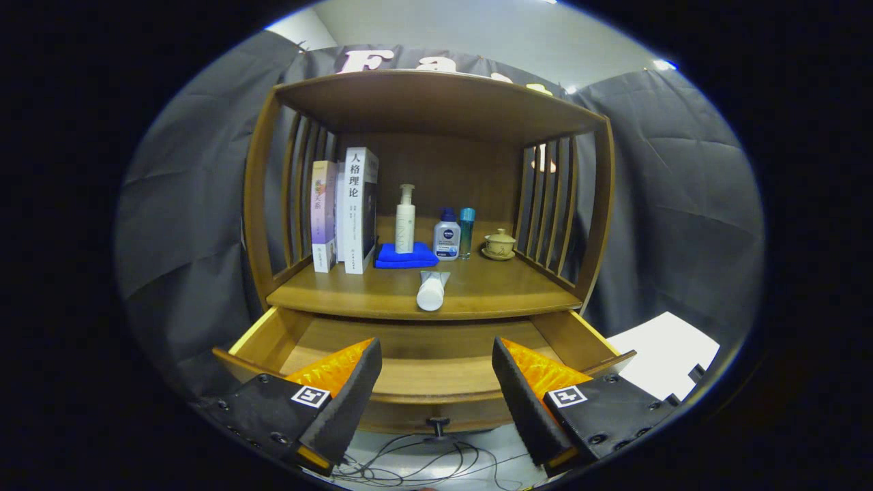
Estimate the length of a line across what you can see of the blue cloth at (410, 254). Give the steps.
Real span ≈ 12.1 cm
Edges: (378, 256), (434, 254)
Apparent span = √((434 − 378)² + (256 − 254)²) = 56 px
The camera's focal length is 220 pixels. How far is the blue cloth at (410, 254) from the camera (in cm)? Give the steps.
Distance from the camera = focal length × real span ÷ apparent span = 220 × 12.1 ÷ 56 = 47.5 cm
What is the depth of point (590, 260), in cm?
33.1
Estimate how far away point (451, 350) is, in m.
0.369
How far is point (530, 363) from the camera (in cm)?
10.4
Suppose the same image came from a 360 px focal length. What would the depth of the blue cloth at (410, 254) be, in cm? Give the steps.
Distance from the camera = focal length × real span ÷ apparent span = 360 × 12.1 ÷ 56 = 77.8 cm
